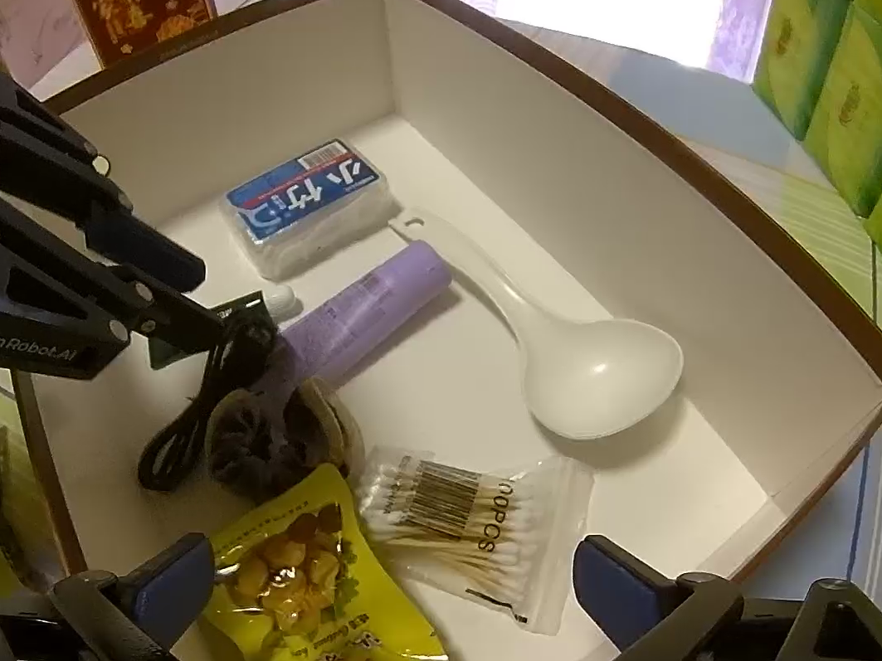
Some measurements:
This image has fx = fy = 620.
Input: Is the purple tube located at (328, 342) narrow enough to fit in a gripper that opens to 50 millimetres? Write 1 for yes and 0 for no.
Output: 1
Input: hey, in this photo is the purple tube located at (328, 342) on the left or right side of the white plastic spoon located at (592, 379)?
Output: left
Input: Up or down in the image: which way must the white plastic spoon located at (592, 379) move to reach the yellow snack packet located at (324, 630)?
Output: down
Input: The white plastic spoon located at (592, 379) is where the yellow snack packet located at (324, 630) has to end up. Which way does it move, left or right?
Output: right
